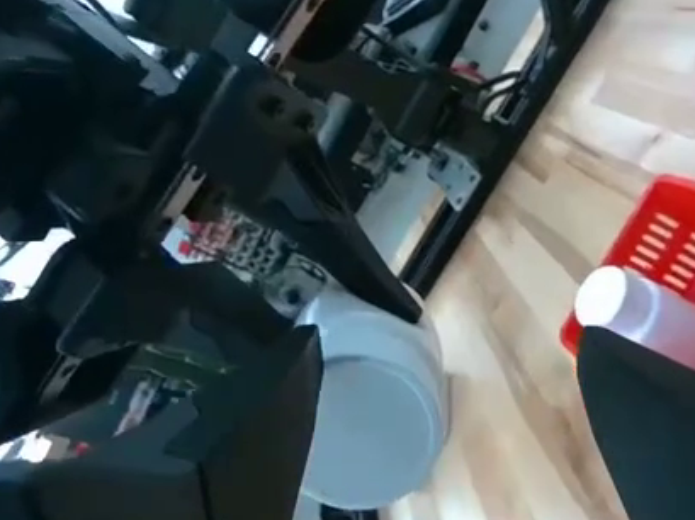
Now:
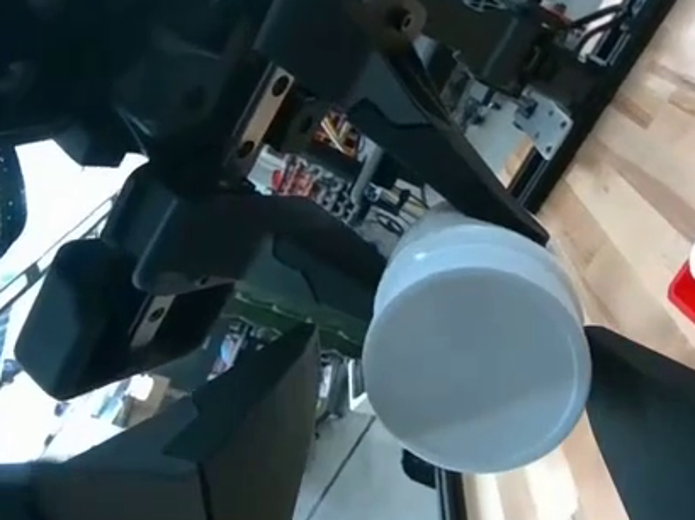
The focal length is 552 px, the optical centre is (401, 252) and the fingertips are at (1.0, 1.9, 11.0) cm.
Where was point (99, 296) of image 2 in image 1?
[16, 357]
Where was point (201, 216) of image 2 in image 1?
[124, 289]
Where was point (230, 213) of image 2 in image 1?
[151, 285]
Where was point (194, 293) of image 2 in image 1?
[108, 352]
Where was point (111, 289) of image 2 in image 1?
[27, 350]
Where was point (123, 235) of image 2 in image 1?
[44, 301]
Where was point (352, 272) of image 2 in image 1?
[257, 335]
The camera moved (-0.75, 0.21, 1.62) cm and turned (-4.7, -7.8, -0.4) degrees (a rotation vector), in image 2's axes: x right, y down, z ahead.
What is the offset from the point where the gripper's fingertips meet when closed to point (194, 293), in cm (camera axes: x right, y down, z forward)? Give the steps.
Same point in image 1: (108, 352)
Lens distortion: small
Without the rotation = (108, 352) rotated by (4.7, 7.8, 0.4) degrees = (200, 300)
Shift in y = 300 − 293 = 7 px, too small to triangulate
Depth ≈ 16.4 cm
Right of the camera = (x − centre x) × depth ÷ focal length = (194 − 401) × 16.4 ÷ 552 = -6.1 cm
Down from the camera = (y − centre y) × depth ÷ focal length = (293 − 252) × 16.4 ÷ 552 = 1.2 cm
Offset = (right, down, depth) − fingertips = (-6.1, 1.2, 16.4) − (1.0, 1.9, 11.0) = (-7.1, -0.7, 5.4) cm
Would the fingertips close on that exact spot? no
